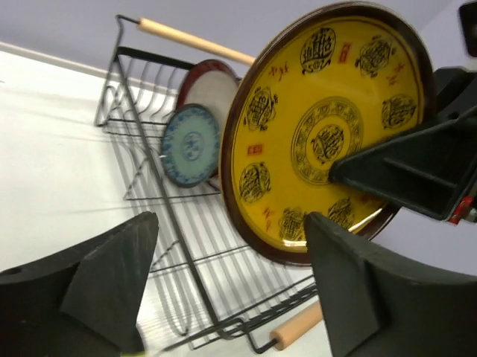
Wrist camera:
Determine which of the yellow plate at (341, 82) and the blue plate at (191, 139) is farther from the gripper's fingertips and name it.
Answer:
blue plate
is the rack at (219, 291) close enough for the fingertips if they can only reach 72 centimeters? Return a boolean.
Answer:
true
